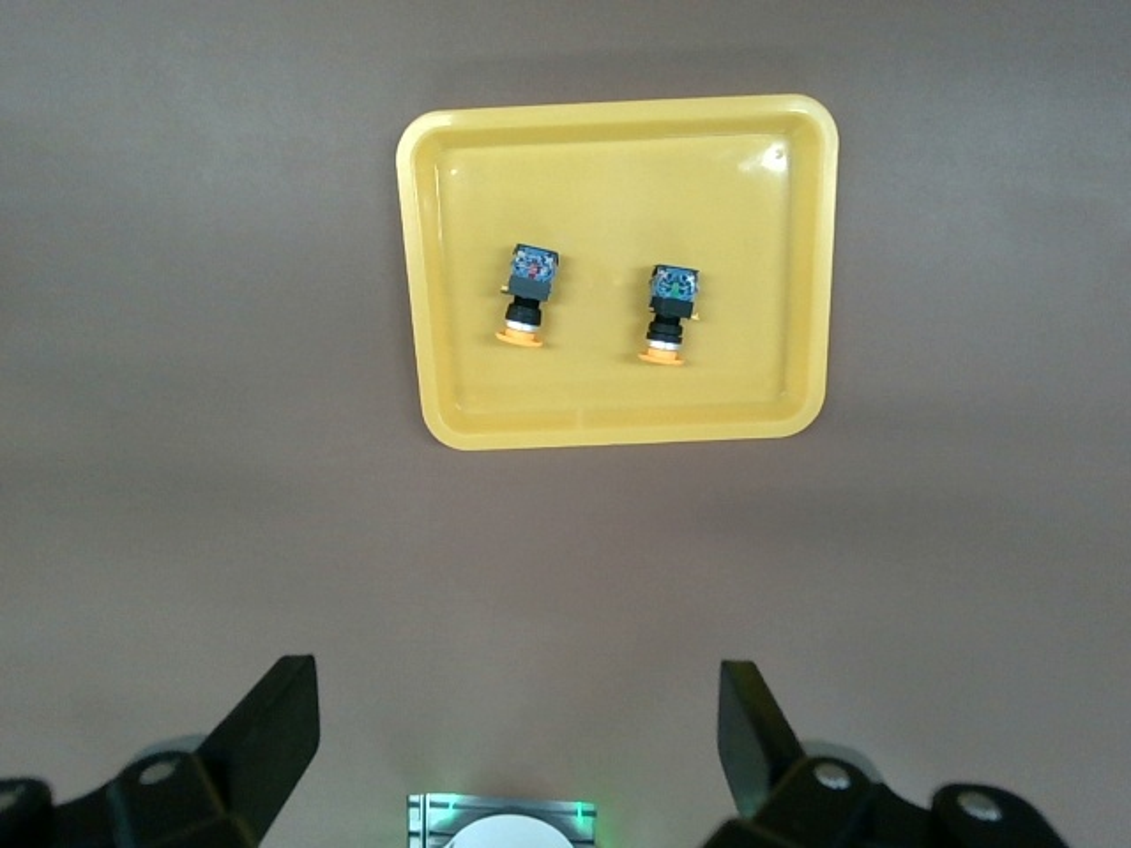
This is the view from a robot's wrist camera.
How far is the yellow tray from where the picture was taken? Reply in plain English.

The camera is separated from the yellow tray by 50.9cm.

The yellow tray: how wide? Reply in plain English.

In reality, the yellow tray is 33.5cm wide.

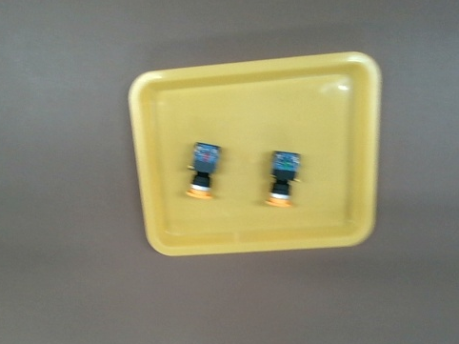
How far is the tray from where the picture was taken? Reply in plain English.

The camera is separated from the tray by 54.6cm.

The tray: how wide? Reply in plain English.

In reality, the tray is 33.9cm wide.

